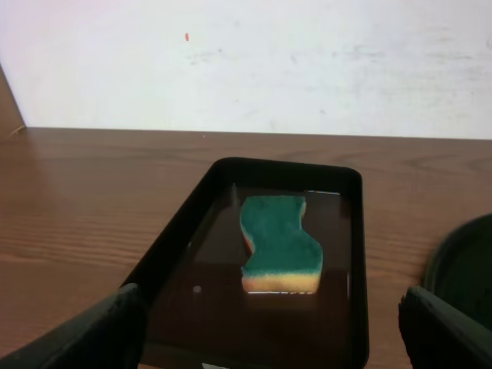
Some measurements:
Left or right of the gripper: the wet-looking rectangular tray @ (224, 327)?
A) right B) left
B) left
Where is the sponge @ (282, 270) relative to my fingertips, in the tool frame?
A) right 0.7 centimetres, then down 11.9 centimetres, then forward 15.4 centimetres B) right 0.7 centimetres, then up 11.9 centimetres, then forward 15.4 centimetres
A) right 0.7 centimetres, then down 11.9 centimetres, then forward 15.4 centimetres
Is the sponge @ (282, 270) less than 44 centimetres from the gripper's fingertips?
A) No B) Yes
B) Yes
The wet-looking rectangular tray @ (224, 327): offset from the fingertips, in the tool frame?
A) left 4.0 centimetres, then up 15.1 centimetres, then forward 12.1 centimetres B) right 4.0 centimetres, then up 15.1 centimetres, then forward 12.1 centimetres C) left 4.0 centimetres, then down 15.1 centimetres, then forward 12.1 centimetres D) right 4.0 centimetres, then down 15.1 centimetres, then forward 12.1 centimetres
C) left 4.0 centimetres, then down 15.1 centimetres, then forward 12.1 centimetres
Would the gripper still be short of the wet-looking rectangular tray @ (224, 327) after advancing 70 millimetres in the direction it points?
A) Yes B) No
A) Yes
